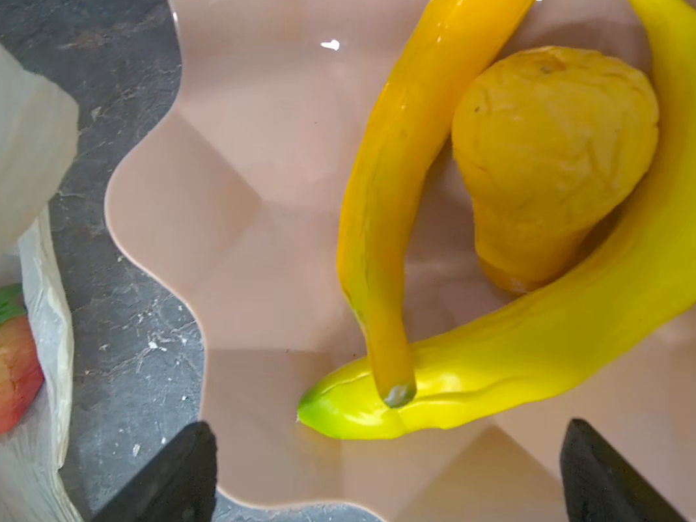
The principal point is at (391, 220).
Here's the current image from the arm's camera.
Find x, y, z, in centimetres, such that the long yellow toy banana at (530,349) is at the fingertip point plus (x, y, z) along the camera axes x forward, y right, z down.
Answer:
(4.3, 4.4, -0.9)
